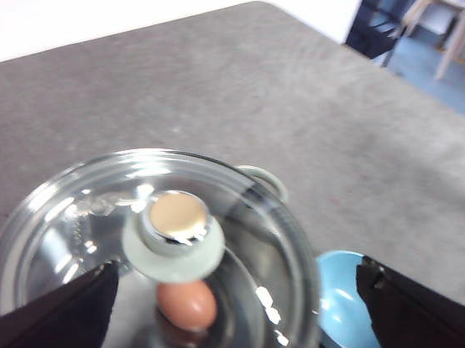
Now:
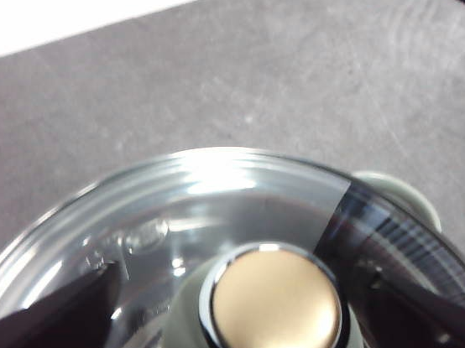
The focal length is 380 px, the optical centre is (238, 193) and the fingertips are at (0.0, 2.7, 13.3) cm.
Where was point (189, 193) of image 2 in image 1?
[133, 175]
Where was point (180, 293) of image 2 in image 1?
[132, 221]
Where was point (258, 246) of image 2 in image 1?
[168, 192]
